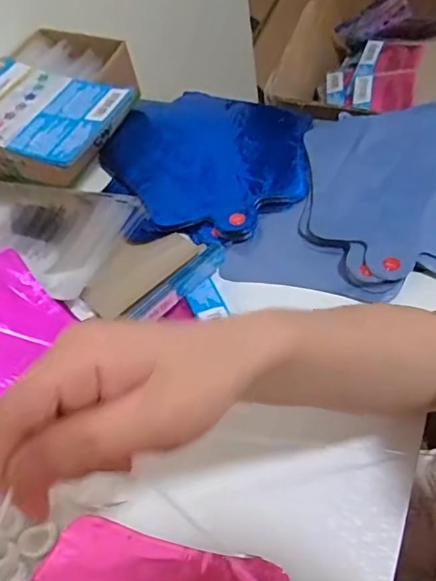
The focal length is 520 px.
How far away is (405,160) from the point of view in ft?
1.865

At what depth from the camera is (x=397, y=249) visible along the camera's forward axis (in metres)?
0.473

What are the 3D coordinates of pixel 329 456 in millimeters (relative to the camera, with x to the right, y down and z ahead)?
(86, 129, 385)

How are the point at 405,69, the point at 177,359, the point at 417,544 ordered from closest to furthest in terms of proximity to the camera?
the point at 177,359 → the point at 417,544 → the point at 405,69

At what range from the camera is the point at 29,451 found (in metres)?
0.167

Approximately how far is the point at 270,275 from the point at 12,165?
13.14 inches

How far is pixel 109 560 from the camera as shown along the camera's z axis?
353 mm

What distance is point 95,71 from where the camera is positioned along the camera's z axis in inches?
26.47

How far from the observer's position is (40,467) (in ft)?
0.546

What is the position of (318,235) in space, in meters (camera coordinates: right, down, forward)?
(0.098, -0.052, 0.507)

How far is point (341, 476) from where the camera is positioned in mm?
375

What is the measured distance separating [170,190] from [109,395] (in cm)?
41.3

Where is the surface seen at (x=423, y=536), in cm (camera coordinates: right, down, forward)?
(20.6, 24.8, 49.0)

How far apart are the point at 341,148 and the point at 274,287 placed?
0.681ft

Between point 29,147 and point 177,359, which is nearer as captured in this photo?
point 177,359

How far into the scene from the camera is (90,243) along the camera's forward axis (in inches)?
21.35

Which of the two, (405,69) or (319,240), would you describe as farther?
(405,69)

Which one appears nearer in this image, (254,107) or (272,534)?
(272,534)

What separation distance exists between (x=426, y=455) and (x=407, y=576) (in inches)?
5.04

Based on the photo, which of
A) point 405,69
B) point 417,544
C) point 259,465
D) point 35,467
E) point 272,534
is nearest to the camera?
point 35,467

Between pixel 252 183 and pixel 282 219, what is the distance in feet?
0.191

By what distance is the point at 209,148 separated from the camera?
0.607 meters

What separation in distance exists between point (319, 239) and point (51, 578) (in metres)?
0.368
